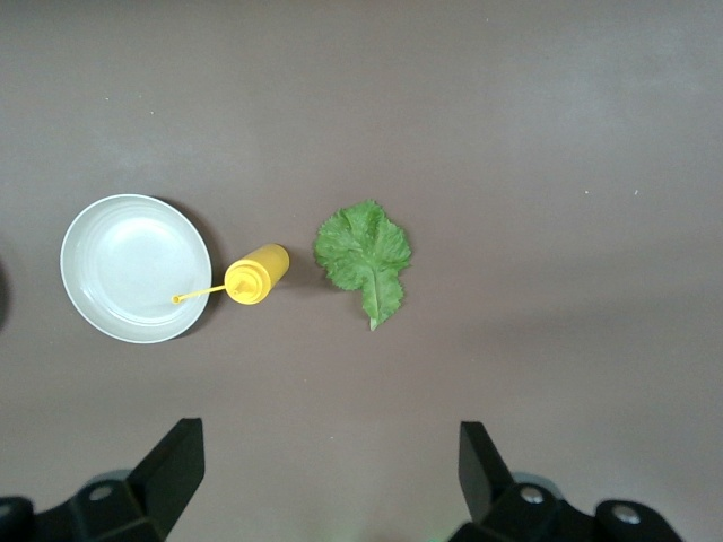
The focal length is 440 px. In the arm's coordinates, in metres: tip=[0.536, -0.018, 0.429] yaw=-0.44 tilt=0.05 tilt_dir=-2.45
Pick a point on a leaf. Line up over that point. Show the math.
Leaf: pixel (363, 248)
Going straight down, the gripper lands at: (358, 269)
Offset right in the picture ≈ 0.006 m
Offset up in the picture ≈ 0.027 m
Picture right, in the arm's axes = (cos(yaw), sin(yaw)) = (cos(-0.44), sin(-0.44)) = (0.905, -0.426)
Picture up, in the arm's axes = (-sin(yaw), cos(yaw)) = (0.426, 0.905)
Move = offset right × picture right + offset up × picture up = 0.006 × (0.905, -0.426) + 0.027 × (0.426, 0.905) = (0.017, 0.022) m
Target = tip + move = (0.536, -0.018) + (0.017, 0.022) = (0.553, 0.004) m
Distance to move = √(0.017² + 0.022²) = 0.028 m
Lined up before moving (within 0.02 m)? 0.028 ≥ 0.02, so no
